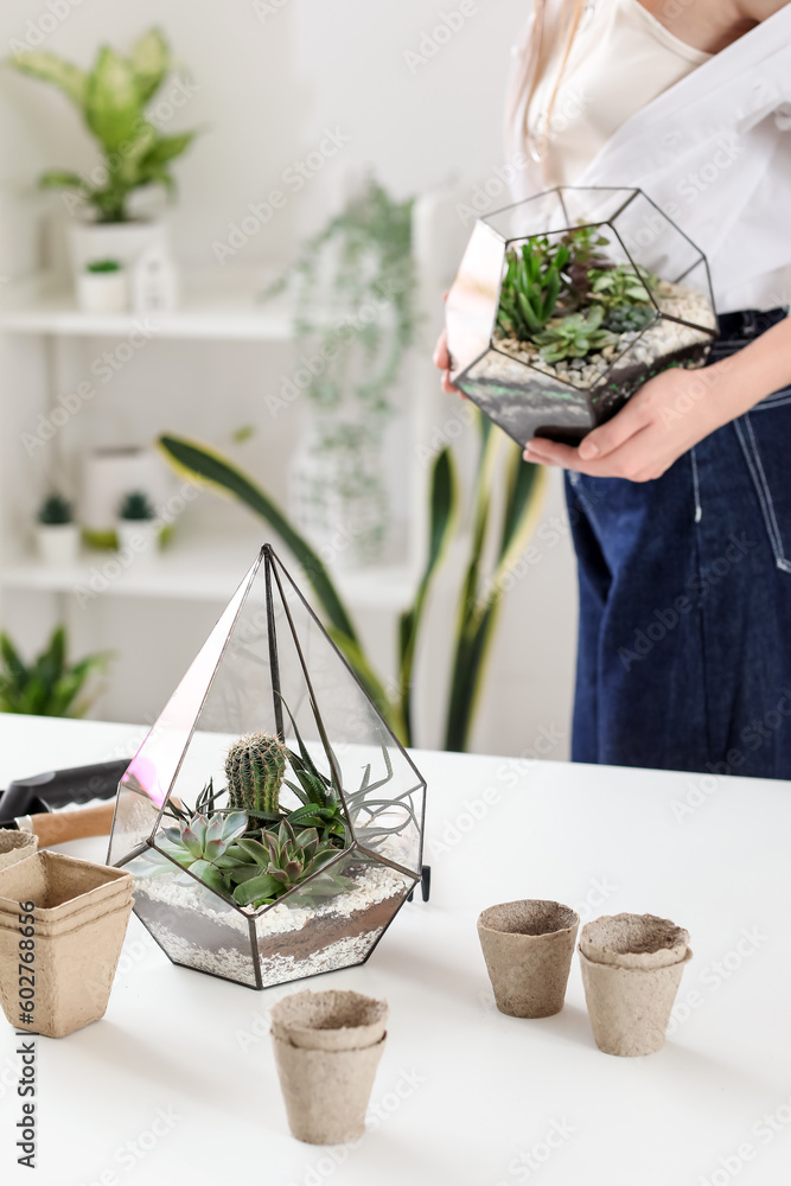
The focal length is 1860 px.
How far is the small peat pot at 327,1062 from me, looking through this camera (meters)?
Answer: ~1.06 metres
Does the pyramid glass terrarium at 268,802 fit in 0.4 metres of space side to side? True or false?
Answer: True
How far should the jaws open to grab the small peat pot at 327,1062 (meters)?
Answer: ~0.06 metres
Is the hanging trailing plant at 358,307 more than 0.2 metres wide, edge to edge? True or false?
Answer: False
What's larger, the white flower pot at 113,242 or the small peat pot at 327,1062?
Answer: The white flower pot
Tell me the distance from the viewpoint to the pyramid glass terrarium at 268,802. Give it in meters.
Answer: ~1.15 metres
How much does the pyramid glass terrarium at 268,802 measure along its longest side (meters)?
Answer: ~0.27 metres
